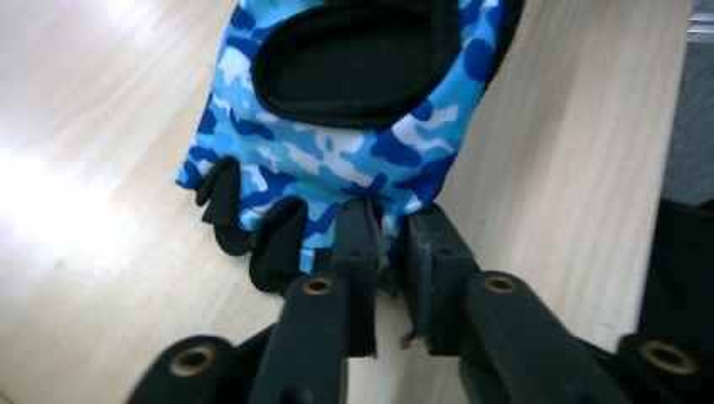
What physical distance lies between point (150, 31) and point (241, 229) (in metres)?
0.176

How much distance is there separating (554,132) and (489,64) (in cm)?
6.1

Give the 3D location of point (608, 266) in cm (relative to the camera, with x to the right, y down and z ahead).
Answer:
(6.9, 1.8, 9.9)

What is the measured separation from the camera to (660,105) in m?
0.116

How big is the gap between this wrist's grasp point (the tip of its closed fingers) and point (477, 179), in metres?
0.034

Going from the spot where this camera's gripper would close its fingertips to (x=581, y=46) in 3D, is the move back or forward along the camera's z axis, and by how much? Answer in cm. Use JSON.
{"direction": "forward", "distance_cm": 2.1}

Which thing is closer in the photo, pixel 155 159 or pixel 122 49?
pixel 155 159

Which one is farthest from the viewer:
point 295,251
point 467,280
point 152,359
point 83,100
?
point 83,100

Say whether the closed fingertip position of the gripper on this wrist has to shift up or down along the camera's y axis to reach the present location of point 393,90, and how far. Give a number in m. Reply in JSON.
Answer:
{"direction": "up", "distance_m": 0.033}

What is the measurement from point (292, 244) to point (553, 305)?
2.85 inches

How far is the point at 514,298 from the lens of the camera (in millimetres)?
63

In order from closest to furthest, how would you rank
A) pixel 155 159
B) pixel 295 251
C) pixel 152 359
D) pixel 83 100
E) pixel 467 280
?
1. pixel 467 280
2. pixel 295 251
3. pixel 152 359
4. pixel 155 159
5. pixel 83 100

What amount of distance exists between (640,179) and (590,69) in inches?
1.80

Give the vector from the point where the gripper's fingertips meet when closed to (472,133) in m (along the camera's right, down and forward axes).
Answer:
(0.031, -0.032, 0.016)

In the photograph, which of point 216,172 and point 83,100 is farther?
point 83,100

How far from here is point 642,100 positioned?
0.390ft

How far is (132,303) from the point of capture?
0.131 meters

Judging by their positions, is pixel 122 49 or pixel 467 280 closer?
pixel 467 280

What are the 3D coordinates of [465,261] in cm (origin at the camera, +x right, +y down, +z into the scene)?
(2.1, 1.1, 7.0)

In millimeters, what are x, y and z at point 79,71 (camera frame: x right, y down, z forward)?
(-163, -77, 214)

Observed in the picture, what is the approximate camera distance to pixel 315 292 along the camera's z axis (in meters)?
0.064

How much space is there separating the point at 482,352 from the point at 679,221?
0.263m

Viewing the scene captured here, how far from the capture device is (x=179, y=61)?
0.193 metres

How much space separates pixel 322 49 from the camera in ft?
0.298

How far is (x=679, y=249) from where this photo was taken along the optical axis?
21.1 centimetres

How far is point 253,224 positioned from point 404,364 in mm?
57

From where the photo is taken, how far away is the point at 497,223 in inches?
4.43
